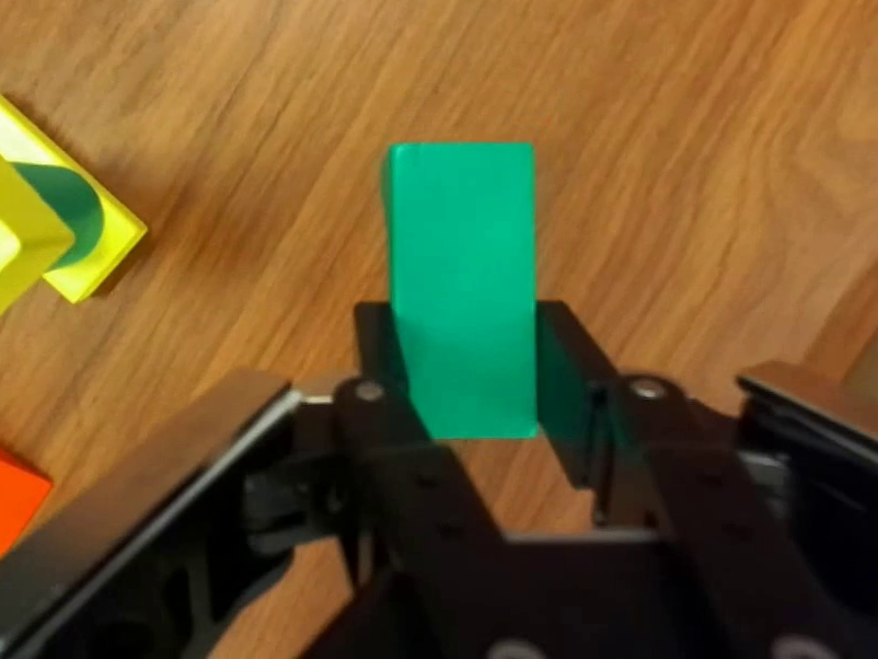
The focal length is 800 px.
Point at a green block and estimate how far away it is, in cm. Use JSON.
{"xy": [454, 186], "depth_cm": 15.4}
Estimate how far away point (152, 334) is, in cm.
23.9
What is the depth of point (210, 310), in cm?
23.7
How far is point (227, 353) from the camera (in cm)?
23.8
